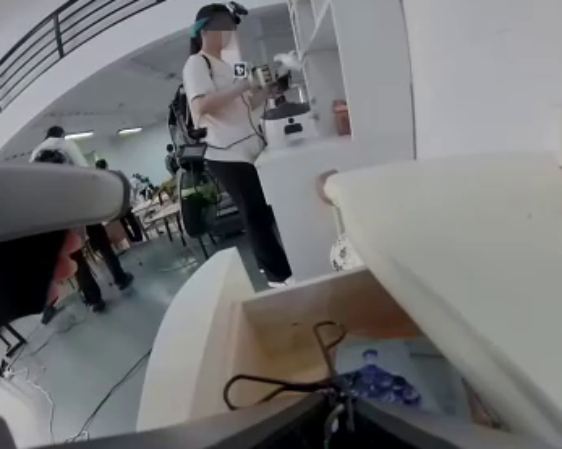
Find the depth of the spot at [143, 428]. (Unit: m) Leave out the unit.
0.100
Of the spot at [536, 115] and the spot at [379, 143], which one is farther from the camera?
spot at [379, 143]
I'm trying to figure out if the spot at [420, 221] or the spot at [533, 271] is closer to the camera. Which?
spot at [533, 271]
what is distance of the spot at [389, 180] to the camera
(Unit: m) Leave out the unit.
0.261
